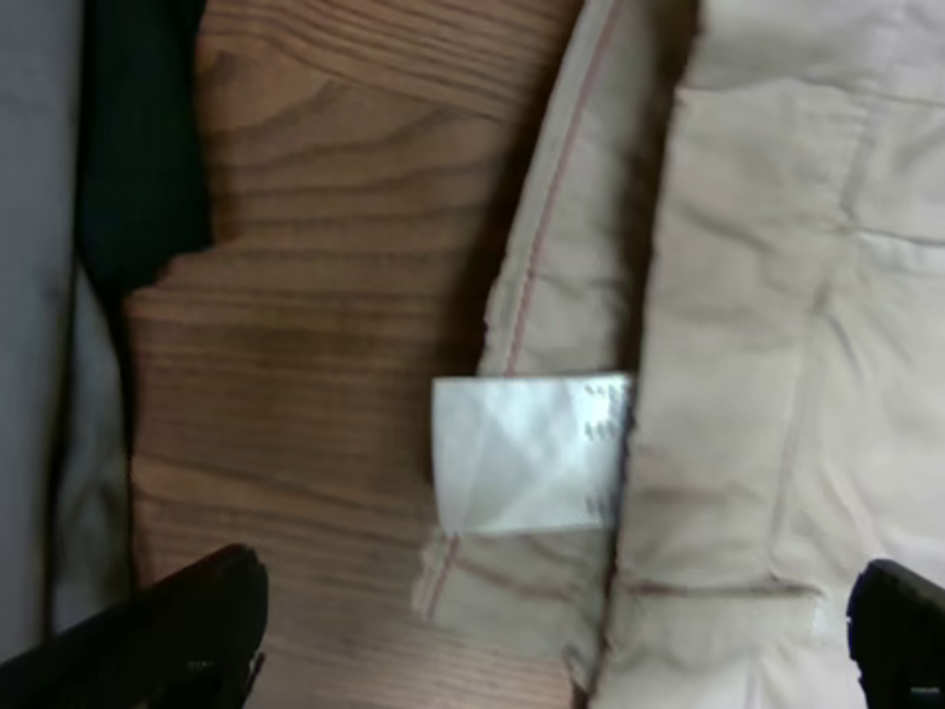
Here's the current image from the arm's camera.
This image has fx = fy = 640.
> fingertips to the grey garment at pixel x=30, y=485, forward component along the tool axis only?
0.060m
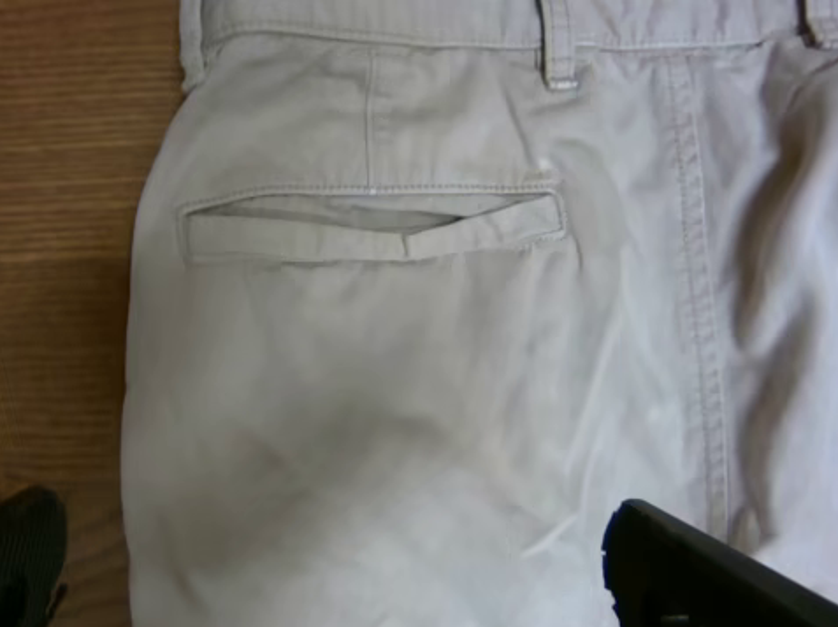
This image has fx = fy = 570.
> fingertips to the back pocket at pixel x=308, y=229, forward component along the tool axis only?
0.150m
